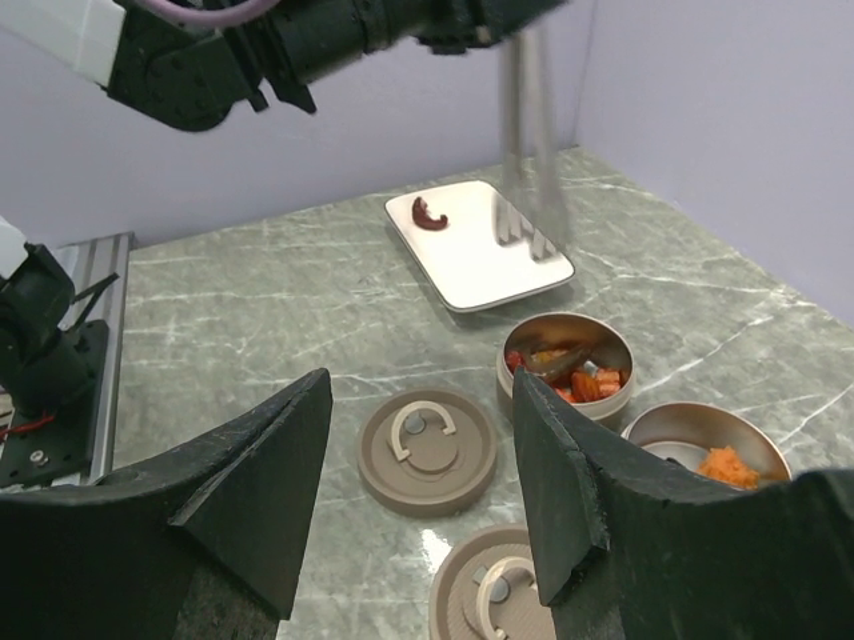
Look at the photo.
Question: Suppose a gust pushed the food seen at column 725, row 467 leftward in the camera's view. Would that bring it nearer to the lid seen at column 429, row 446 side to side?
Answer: yes

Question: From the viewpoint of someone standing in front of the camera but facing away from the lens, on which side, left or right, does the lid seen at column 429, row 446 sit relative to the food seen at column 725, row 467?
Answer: left

